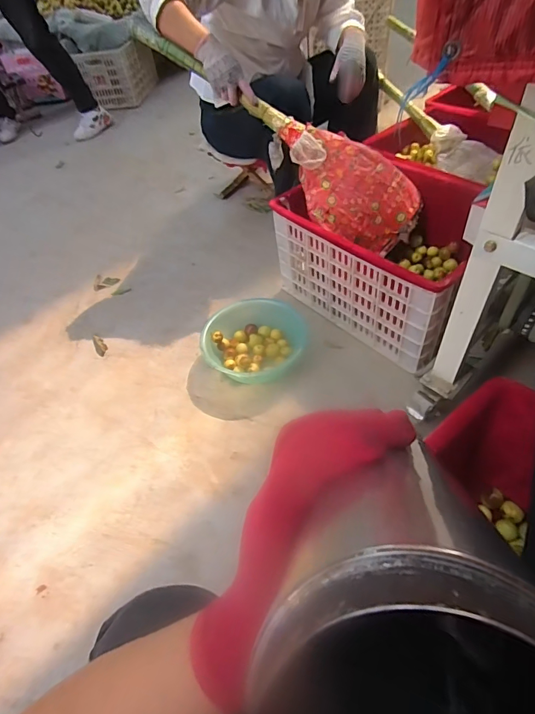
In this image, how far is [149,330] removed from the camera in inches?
48.66

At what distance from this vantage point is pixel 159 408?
3.398ft

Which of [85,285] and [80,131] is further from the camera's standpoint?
[80,131]

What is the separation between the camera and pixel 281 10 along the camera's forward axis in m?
1.109

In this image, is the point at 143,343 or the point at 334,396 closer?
the point at 334,396

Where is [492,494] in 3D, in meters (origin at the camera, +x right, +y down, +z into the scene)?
(0.419, 0.256, 0.755)

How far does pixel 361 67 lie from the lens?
1137 mm

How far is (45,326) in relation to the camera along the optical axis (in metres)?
1.292

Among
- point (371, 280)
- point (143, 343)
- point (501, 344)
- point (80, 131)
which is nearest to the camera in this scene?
point (371, 280)

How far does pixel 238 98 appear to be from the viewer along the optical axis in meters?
1.027

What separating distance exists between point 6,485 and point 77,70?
231.2 centimetres

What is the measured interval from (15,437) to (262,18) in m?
1.295

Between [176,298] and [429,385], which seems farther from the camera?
[176,298]

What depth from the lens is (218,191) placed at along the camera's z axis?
1.717m

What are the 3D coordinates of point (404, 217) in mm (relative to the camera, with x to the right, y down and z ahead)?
(368, -373, 1089)

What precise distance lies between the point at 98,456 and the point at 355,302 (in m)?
0.729

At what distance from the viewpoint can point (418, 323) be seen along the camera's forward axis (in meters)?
0.904

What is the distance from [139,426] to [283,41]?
3.780ft

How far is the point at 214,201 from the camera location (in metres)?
1.687

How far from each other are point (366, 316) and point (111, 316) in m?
0.794

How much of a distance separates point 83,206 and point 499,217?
5.822 ft

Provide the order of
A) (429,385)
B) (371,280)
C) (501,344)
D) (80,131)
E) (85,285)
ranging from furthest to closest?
(80,131)
(85,285)
(501,344)
(371,280)
(429,385)

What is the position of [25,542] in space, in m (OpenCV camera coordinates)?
(-0.504, 0.386, 0.846)
